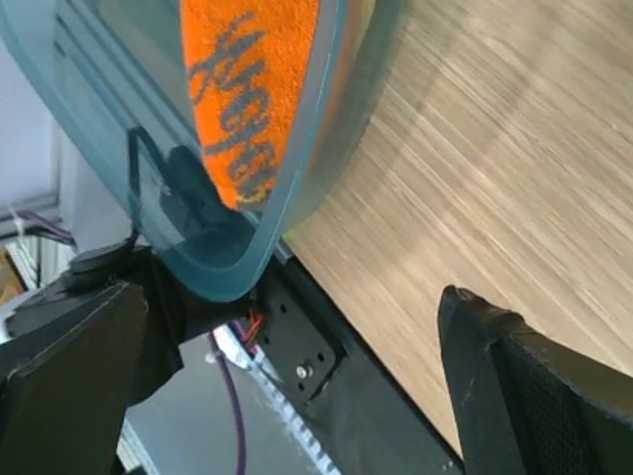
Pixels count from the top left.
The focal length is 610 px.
Please give distance of the spot at 27,457 from the spot at 523,105. Use inches. No need to be exact. -> 8
Please give distance of the spot at 601,31 from the spot at 446,208. Use inches. No need to be exact. -> 4
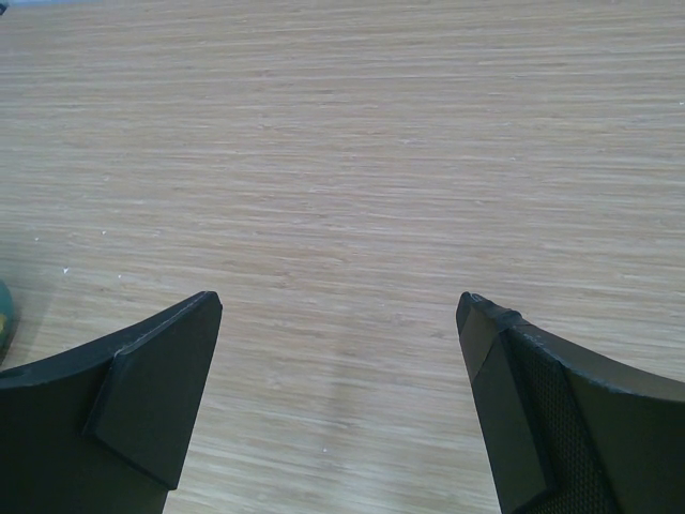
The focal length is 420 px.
Please give distance of the spot at 109,228 from the spot at 506,286. Use inches. No need to be exact. -> 16
Please give distance of the spot at 284,148 from the spot at 91,191. Use inches. No need to be exact. -> 9
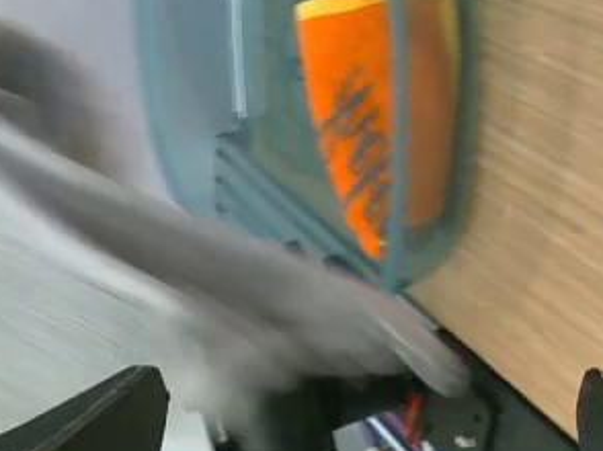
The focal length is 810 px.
Please give distance of the spot at 181,158 from the spot at 587,197. Use inches. No need to be exact. -> 18
Please give distance of the spot at 234,216 from the spot at 323,411. Use inches. No need to be exact. -> 13
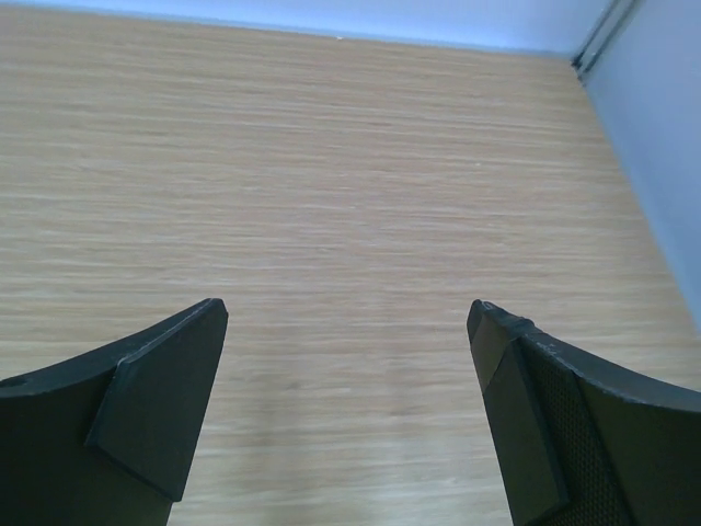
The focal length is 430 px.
Please give distance of the spot at 251,135 from the spot at 182,284. Use inches. No need to be exact. -> 7
Please give distance of the spot at 613,301 from the spot at 291,171. Use inches. No need to be exact. -> 13
